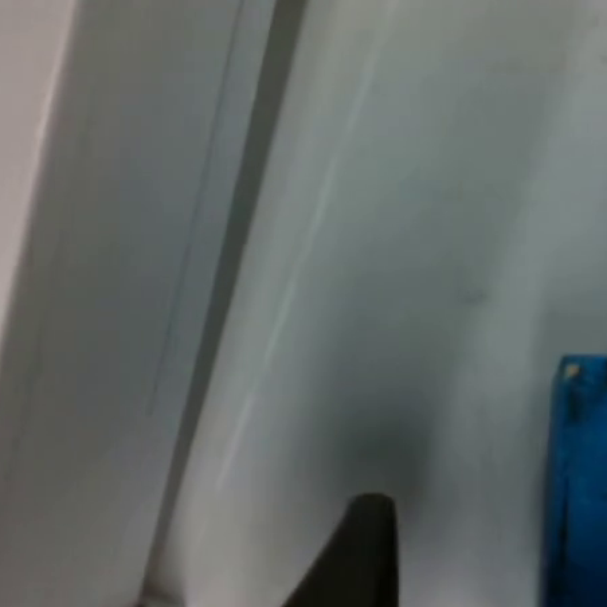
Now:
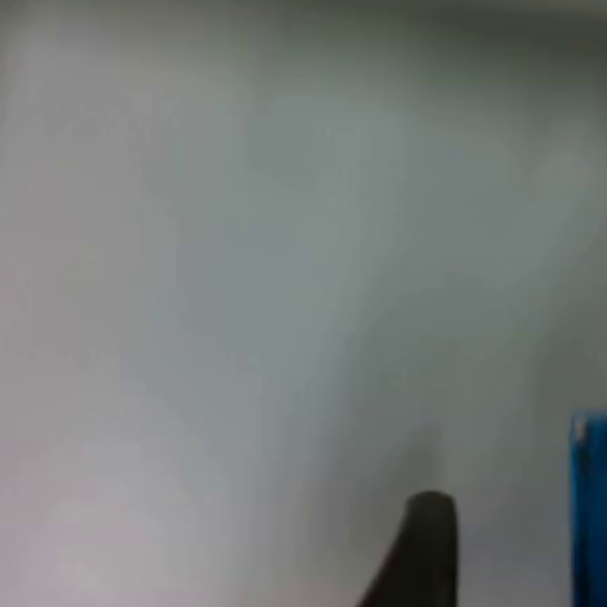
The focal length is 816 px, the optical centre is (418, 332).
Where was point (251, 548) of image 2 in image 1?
out of view
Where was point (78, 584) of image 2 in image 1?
out of view
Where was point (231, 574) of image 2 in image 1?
out of view
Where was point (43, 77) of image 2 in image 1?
out of view
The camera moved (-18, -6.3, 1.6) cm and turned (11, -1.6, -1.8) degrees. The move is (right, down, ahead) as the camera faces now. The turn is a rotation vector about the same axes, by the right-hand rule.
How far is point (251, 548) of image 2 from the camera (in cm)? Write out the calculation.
In image 1: out of view, so can't triangulate
Depth ~ 19.8 cm
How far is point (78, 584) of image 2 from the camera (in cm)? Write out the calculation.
In image 1: out of view, so can't triangulate
Depth ~ 20.1 cm
